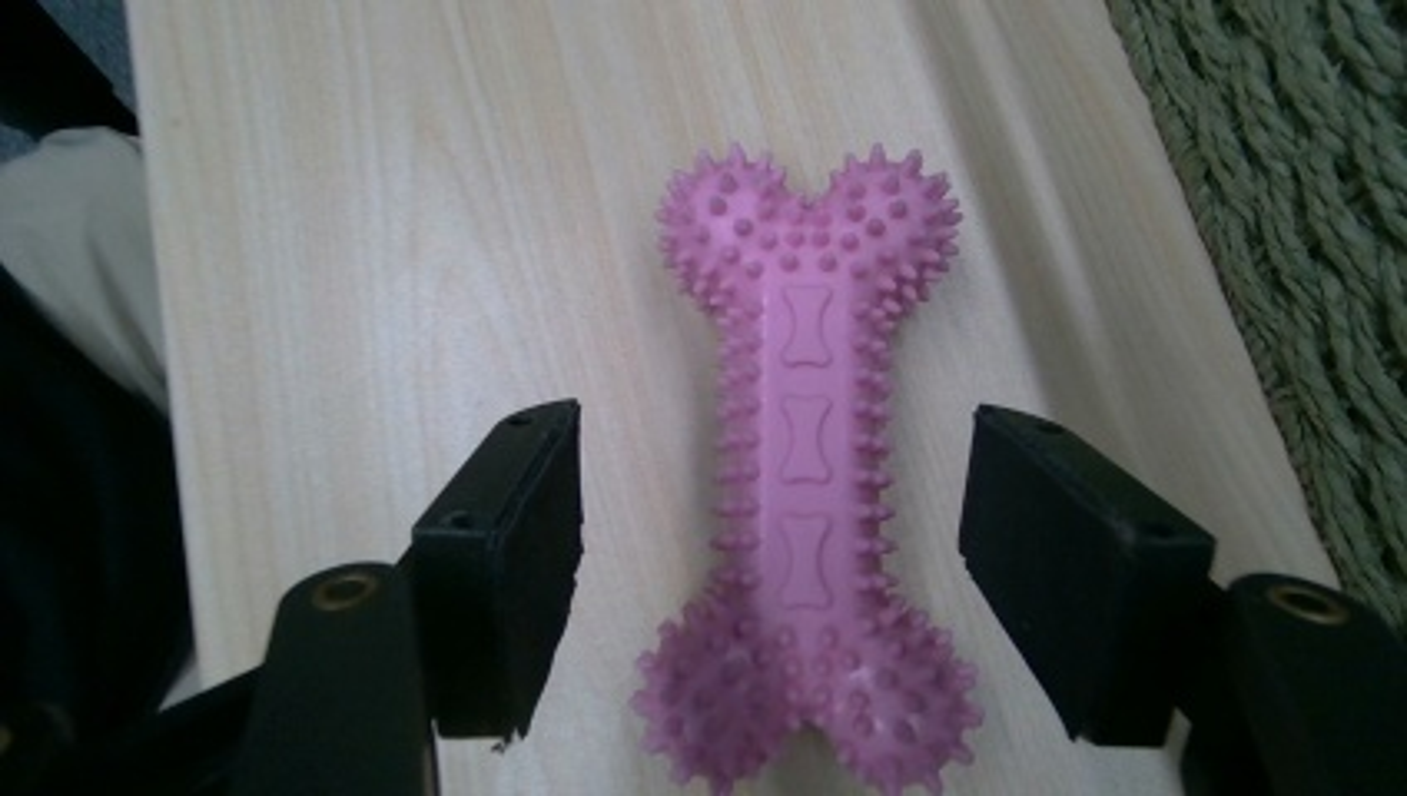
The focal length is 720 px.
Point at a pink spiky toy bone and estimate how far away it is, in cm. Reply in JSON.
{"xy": [798, 648], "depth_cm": 11.8}
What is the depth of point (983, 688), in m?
0.141
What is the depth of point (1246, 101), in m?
0.137
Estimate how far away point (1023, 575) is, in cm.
8.5
